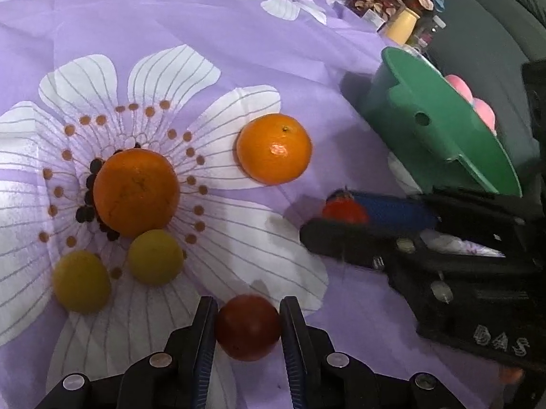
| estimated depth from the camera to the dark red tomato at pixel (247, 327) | 106 mm. |
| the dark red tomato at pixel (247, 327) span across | 26 mm. |
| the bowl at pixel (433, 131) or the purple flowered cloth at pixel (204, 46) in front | The bowl. |
